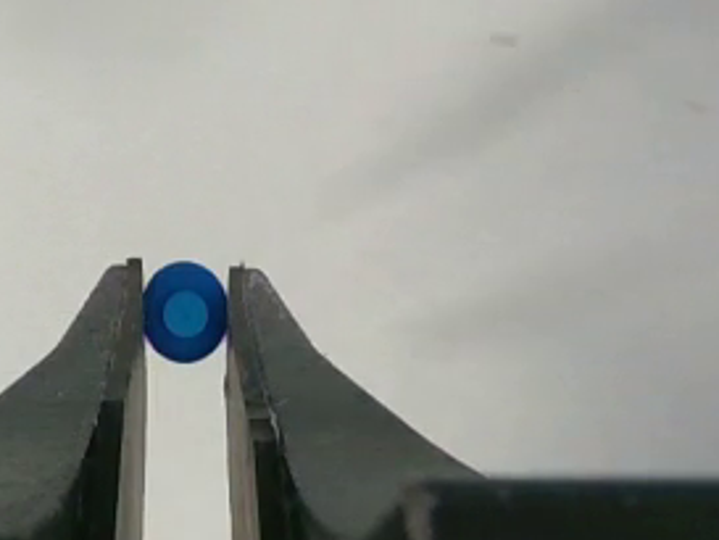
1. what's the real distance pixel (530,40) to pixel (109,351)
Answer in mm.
It comes to 247 millimetres.
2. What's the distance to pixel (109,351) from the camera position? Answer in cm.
Roughly 10.6 centimetres from the viewpoint.
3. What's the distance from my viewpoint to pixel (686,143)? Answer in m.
About 0.311 metres.
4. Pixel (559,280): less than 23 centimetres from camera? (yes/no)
no
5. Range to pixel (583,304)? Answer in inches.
Around 12.5 inches.
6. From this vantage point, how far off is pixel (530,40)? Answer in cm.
32.5 centimetres, roughly.
